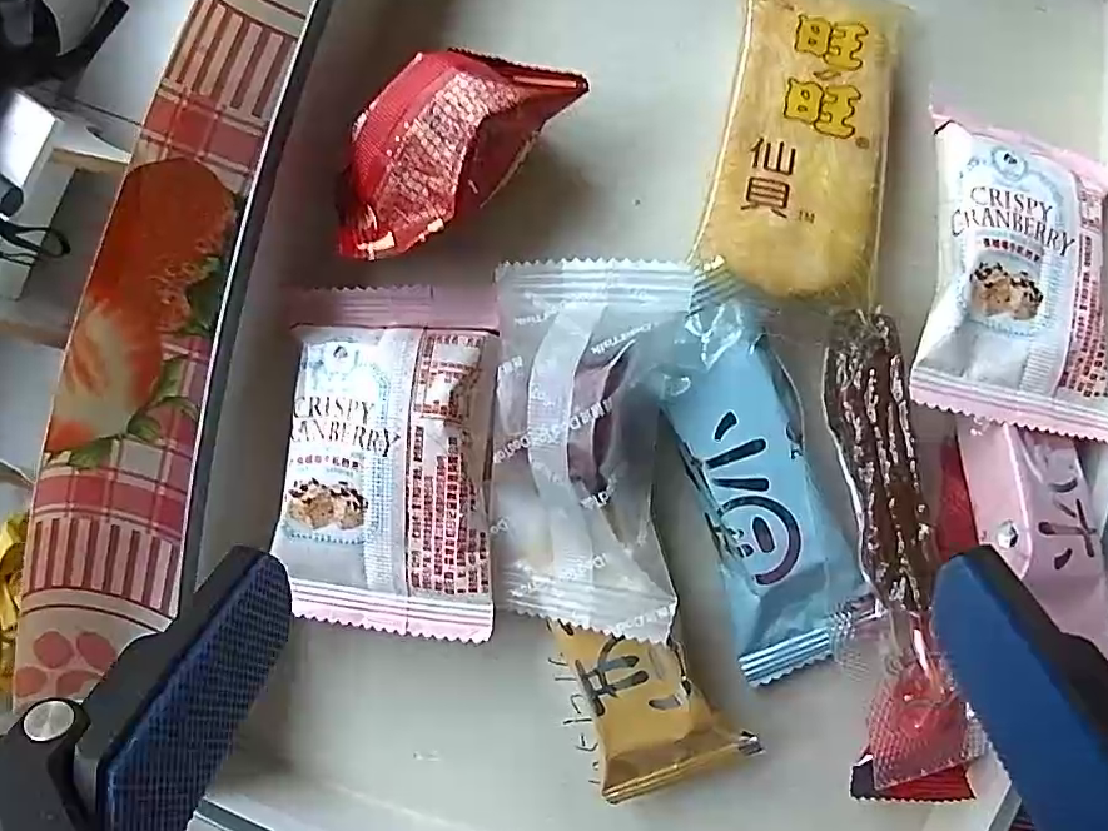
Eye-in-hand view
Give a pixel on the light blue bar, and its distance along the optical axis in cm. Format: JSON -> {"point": [754, 496], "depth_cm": 16.0}
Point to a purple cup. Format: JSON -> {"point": null}
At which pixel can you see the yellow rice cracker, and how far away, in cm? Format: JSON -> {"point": [804, 139], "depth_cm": 16.0}
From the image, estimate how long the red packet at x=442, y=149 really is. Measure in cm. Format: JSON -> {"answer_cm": 5.7}
